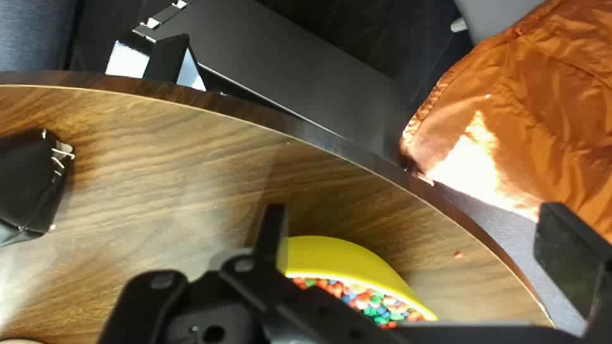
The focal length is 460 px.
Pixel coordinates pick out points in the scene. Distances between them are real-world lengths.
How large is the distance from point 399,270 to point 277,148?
11.0cm

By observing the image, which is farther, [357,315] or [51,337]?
[51,337]

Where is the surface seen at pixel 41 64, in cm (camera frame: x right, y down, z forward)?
(-42.2, -17.3, 75.6)

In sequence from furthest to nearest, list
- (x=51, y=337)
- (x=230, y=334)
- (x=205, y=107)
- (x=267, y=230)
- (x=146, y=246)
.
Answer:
(x=51, y=337)
(x=146, y=246)
(x=205, y=107)
(x=267, y=230)
(x=230, y=334)

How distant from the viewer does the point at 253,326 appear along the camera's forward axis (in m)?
0.11

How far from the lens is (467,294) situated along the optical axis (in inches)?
11.40

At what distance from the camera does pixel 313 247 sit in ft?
0.83

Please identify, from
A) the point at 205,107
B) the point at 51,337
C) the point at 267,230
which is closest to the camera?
the point at 267,230

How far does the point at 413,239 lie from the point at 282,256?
15.1 centimetres

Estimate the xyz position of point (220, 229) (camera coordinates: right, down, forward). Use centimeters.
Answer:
(-5.1, 3.4, 28.3)

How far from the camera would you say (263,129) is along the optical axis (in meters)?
0.24

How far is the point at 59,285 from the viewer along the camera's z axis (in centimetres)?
32.5

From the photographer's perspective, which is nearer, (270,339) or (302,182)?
(270,339)

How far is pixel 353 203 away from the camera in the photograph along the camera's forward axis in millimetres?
263

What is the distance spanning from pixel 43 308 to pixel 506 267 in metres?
0.32

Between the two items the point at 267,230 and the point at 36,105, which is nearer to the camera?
the point at 267,230

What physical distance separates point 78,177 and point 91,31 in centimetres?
91.5

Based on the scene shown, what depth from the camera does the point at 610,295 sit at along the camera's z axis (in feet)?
0.30

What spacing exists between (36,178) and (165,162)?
0.209ft

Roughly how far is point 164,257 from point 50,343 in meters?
0.14

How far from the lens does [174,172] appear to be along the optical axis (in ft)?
0.87

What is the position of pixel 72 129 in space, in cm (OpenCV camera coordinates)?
(-12.6, -2.3, 25.6)

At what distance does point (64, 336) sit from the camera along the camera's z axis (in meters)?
0.36
